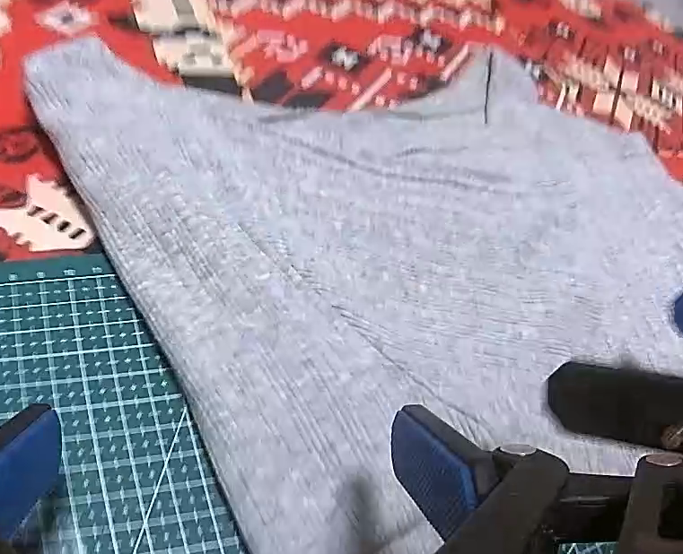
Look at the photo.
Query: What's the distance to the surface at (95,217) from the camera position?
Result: 22.8 cm or so.
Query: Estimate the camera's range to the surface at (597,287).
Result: That's 29.5 cm.
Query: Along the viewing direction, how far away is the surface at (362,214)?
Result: The surface at (362,214) sits about 27.1 cm away.
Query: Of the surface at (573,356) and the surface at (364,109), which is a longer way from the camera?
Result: The surface at (364,109) sits farther back.
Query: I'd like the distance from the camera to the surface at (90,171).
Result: Approximately 23.2 cm.
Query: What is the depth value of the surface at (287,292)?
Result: Roughly 23.5 cm.
